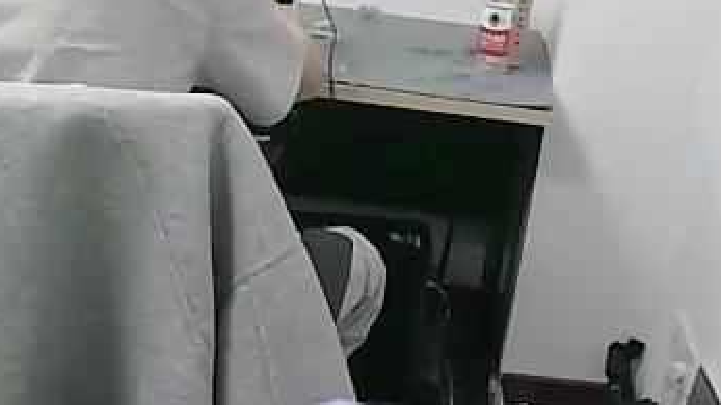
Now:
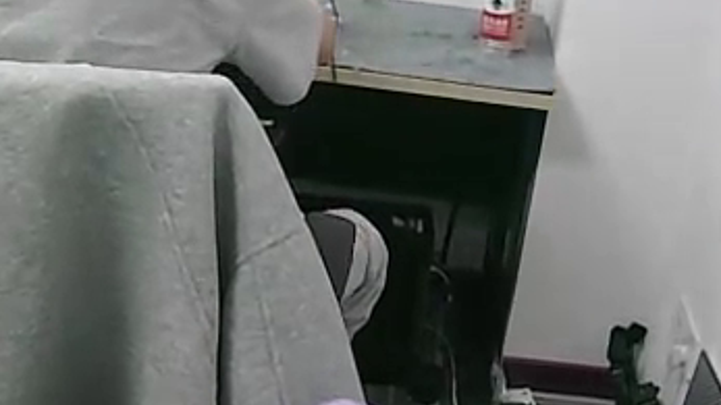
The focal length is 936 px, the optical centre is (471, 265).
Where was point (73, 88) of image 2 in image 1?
[69, 108]
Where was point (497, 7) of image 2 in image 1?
[494, 23]
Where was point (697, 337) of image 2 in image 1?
[694, 353]
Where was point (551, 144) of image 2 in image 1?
[548, 160]
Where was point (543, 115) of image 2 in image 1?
[540, 130]
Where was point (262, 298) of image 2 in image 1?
[258, 317]
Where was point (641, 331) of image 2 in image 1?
[638, 346]
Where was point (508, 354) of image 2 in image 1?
[505, 370]
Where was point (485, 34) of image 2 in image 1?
[482, 50]
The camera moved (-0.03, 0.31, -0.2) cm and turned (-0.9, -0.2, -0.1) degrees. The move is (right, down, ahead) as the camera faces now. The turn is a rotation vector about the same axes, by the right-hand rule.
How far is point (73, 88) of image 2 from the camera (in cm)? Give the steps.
Match in image 1: (69, 108)
Lens distortion: small
Corrected for the turn = (69, 108) rotated by (0.9, 0.2, 0.1) degrees = (72, 92)
Shift in y = 92 − 88 = 4 px, too small to triangulate
Depth ≈ 60.3 cm
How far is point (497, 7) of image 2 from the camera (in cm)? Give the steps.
Match in image 1: (494, 23)
Lens distortion: small
Corrected for the turn = (494, 23) rotated by (0.9, 0.2, 0.1) degrees = (498, 7)
Shift in x = 498 − 497 = 1 px, too small to triangulate
Depth ≈ 175.2 cm
